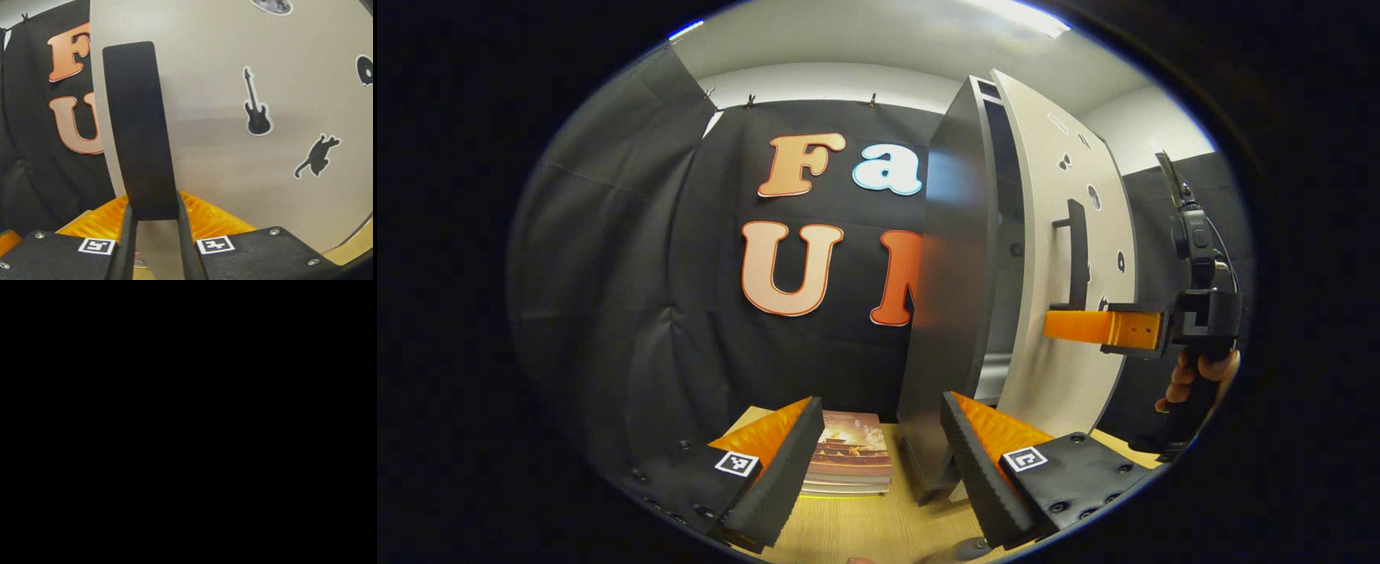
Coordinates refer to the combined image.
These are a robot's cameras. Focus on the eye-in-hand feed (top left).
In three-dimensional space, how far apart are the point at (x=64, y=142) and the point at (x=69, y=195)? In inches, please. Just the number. 11
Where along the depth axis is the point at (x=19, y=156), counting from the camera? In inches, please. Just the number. 26
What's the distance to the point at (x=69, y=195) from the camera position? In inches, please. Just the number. 31
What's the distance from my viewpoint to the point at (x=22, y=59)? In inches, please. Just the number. 24
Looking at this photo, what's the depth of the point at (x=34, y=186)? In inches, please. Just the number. 28
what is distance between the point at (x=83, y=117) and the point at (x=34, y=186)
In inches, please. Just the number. 17
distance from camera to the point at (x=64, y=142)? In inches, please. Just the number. 30
